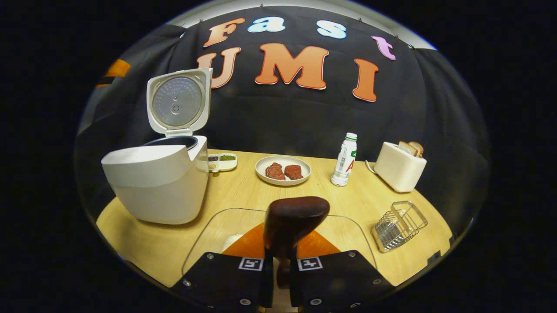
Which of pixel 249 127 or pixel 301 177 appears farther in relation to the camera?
pixel 249 127

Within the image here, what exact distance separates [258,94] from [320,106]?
331mm

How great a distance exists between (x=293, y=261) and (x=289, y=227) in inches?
1.59

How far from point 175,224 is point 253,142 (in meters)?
0.630

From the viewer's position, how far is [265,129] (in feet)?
2.410

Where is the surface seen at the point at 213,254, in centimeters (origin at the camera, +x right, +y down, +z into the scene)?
(-4.5, 7.4, 6.6)

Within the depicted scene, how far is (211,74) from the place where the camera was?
0.962ft

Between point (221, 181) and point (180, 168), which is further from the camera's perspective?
point (221, 181)

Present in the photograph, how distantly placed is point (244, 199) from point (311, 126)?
21.16 inches

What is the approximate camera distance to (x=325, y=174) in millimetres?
533

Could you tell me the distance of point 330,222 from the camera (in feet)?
0.941

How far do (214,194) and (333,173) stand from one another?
395 millimetres

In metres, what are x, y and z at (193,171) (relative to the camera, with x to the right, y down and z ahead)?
(-0.168, 0.025, 0.236)

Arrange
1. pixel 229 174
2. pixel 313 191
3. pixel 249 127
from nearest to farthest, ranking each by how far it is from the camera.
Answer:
pixel 313 191
pixel 229 174
pixel 249 127

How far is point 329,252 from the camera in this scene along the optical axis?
0.077 metres

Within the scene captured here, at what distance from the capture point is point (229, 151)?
750 mm

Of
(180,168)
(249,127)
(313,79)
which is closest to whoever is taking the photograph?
(180,168)

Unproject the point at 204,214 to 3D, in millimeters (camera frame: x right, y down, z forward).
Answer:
(-183, 152, 281)

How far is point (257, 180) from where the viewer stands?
466 millimetres

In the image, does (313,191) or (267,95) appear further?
(267,95)

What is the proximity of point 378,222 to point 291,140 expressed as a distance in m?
0.618

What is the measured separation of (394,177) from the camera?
390 millimetres

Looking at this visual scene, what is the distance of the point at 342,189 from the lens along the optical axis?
0.425m
